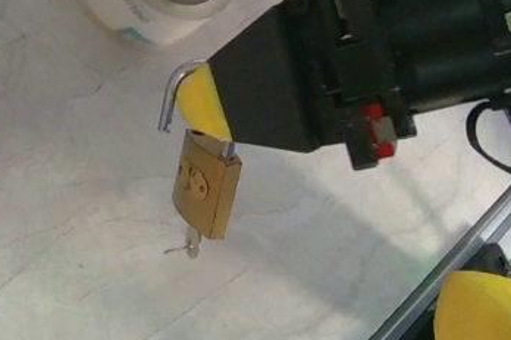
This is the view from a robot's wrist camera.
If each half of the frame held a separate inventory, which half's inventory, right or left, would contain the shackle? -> Left
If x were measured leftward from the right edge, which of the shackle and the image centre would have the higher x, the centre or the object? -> The object
